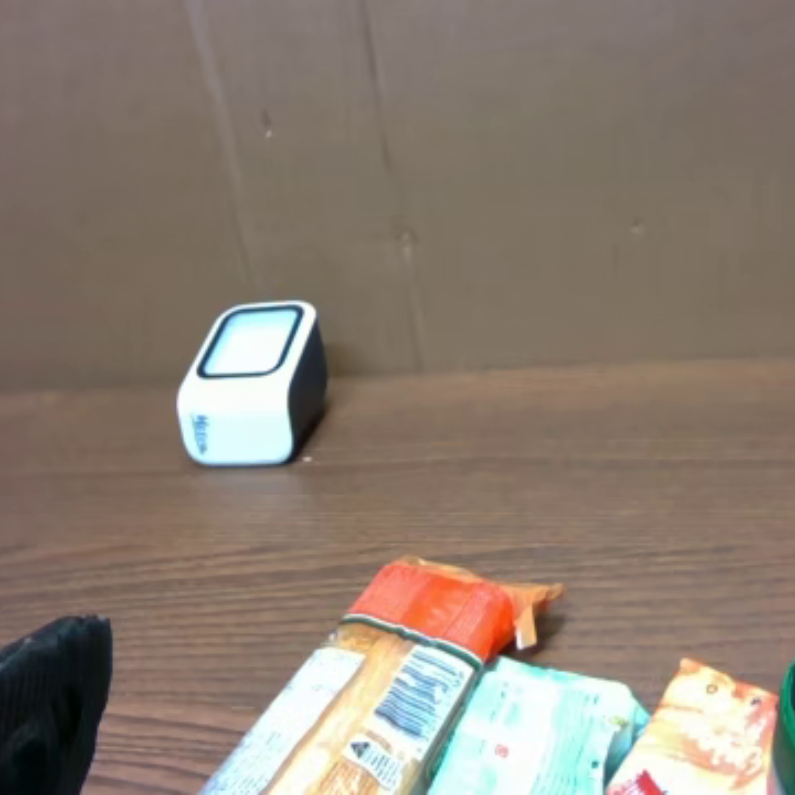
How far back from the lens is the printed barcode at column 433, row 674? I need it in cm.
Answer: Close to 29.0 centimeters.
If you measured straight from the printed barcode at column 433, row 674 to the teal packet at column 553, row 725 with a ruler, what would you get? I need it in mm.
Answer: The distance is about 51 millimeters.
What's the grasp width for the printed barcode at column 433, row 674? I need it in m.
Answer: That'd be about 0.025 meters.
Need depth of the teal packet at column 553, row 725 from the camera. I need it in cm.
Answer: 27.2 centimeters, roughly.
